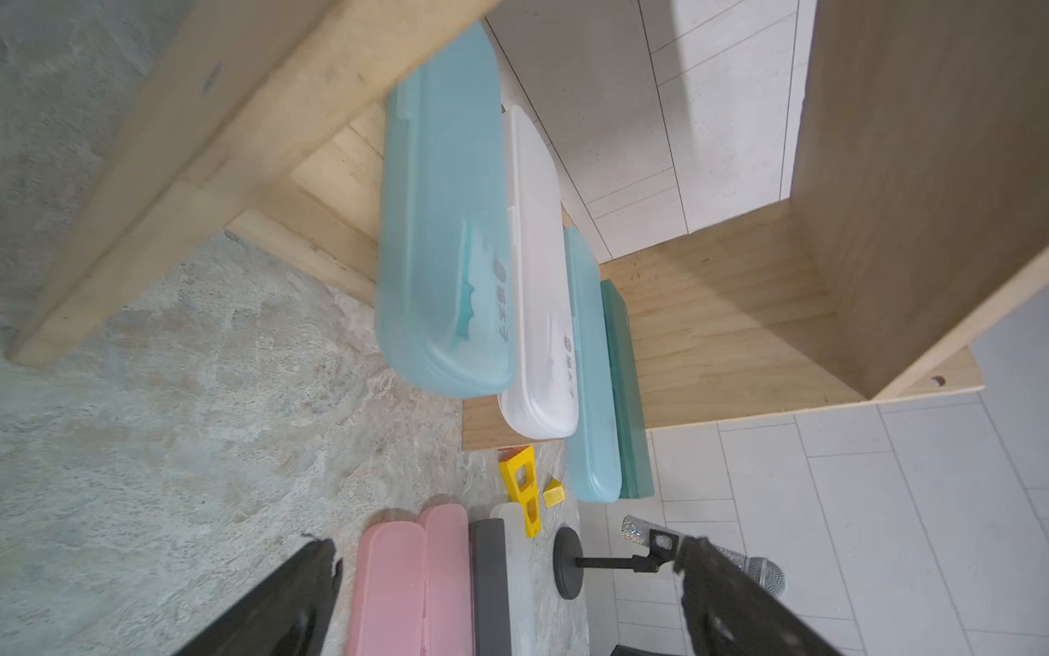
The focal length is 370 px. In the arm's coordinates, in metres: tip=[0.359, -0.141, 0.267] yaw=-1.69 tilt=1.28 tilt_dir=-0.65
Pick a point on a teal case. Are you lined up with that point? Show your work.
Teal case: at (591, 447)
Where the gripper would land if it went straight down: (129, 558)
Offset right in the picture ≈ 0.150 m
Offset up in the picture ≈ 0.061 m
Picture right, in the arm's axes = (cos(yaw), sin(yaw)) = (cos(-1.69), sin(-1.69)) = (-0.119, -0.993)
Picture up, in the arm's axes = (-sin(yaw), cos(yaw)) = (0.993, -0.119)
Move = offset right × picture right + offset up × picture up = 0.150 × (-0.119, -0.993) + 0.061 × (0.993, -0.119) = (0.043, -0.156) m
Target = tip + move = (0.359, -0.141) + (0.043, -0.156) = (0.402, -0.297) m
Distance to move = √(0.043² + (-0.156)²) = 0.162 m
Lined up (within 0.02 m)? 0.162 ≥ 0.02, so no
